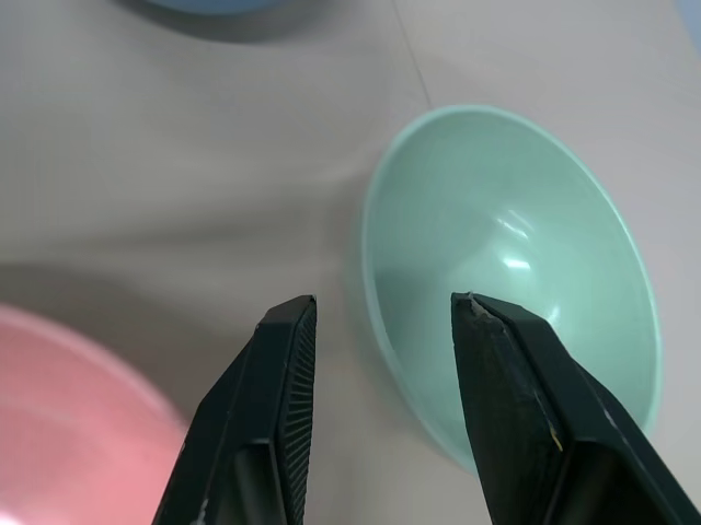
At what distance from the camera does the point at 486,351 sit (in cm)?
7.5

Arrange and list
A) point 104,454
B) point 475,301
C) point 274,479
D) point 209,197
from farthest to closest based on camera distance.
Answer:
point 209,197 → point 104,454 → point 475,301 → point 274,479

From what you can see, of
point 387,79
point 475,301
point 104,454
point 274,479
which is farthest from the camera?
point 387,79

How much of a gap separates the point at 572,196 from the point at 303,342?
7.10 inches

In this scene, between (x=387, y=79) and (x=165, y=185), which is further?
(x=387, y=79)

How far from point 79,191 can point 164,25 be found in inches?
3.13

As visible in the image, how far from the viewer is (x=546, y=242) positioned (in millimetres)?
211

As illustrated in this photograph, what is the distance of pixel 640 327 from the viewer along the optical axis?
8.06 inches

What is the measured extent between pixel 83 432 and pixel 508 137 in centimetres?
19.7

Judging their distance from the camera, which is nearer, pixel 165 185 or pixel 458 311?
pixel 458 311

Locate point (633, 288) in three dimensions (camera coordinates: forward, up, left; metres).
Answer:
(0.209, -0.013, -0.141)

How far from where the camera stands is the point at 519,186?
0.672ft

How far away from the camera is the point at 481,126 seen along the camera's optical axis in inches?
7.47

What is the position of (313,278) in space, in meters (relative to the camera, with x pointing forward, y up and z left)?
(0.169, -0.006, 0.012)

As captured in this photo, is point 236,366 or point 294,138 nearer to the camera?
point 236,366

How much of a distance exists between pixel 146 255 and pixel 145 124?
0.164 ft

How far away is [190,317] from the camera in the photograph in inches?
5.79

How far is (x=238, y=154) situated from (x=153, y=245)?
0.163ft

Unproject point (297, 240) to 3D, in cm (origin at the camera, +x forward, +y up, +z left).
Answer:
(17.3, 0.9, 1.9)

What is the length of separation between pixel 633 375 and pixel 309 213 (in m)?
0.164

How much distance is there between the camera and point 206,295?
15.3 centimetres

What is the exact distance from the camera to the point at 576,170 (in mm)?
206

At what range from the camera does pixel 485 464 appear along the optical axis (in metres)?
0.077
